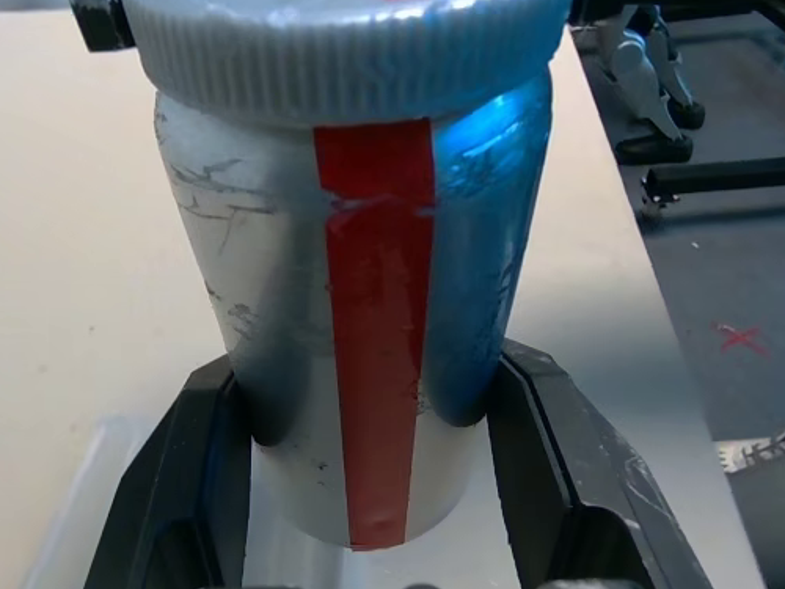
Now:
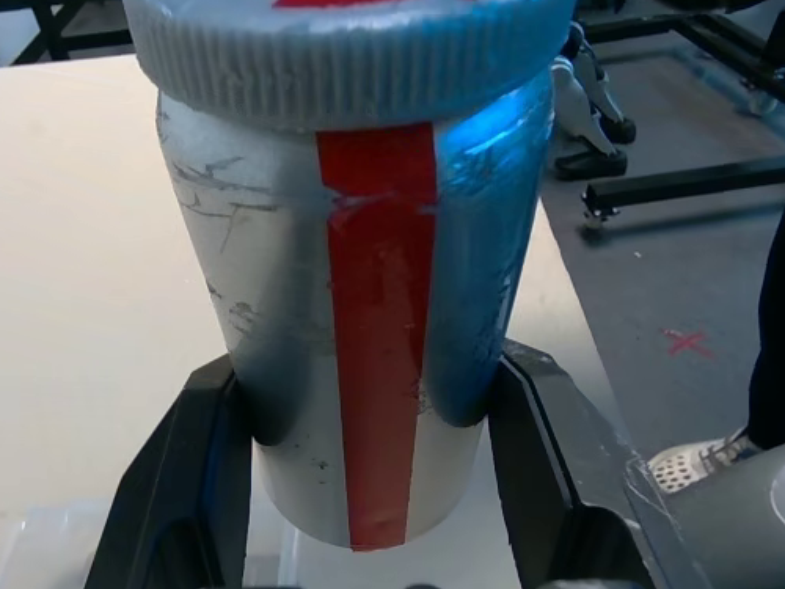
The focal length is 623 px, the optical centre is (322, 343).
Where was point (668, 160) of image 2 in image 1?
[736, 149]
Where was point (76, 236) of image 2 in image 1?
[147, 175]
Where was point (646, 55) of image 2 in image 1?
[722, 37]
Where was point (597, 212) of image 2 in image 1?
[656, 198]
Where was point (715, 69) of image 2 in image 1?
out of view
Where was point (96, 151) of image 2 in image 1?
hidden
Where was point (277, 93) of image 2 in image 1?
on the gripper
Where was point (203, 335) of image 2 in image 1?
hidden
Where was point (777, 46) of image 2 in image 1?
out of view
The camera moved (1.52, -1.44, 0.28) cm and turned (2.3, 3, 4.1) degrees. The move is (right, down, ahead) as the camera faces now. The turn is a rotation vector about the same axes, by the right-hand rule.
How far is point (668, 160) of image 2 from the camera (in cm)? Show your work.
Match in image 1: (736, 149)
Lens distortion: small
Without the rotation = (736, 149) rotated by (-2.3, -3, -4.1) degrees = (673, 155)
Parallax in x = 673 - 668 = 5 px, too small to triangulate
Depth by eye ≈ 155.3 cm
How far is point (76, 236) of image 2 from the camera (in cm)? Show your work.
Match in image 1: (147, 175)
Lens distortion: small
Without the rotation = (147, 175) rotated by (-2.3, -3, -4.1) degrees = (102, 213)
Parallax in x = 102 - 76 = 26 px
Pixels from centre = 102 - 322 = -220 px
Depth = (focal length * move right - pixels from centre * move ahead) / parallax = (623 * 1.52 - (-220) * 0.28) / 26 = (946.96 - (-61.6)) / 26 = 1008.56 / 26 = 38.8 cm
